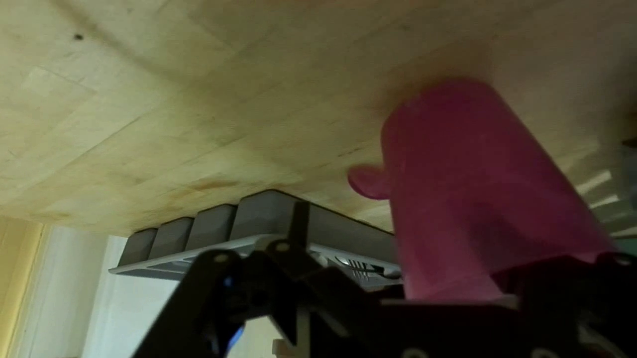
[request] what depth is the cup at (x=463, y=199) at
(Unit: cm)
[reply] 13.2 cm.
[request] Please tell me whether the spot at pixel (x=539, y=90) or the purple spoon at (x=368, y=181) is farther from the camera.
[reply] The purple spoon at (x=368, y=181).
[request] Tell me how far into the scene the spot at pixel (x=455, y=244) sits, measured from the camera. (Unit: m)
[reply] 0.127 m.
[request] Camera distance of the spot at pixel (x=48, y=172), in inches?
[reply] 9.8 in.
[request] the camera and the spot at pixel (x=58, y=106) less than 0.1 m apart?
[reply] No.
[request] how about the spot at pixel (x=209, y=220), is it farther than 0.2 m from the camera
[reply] Yes.
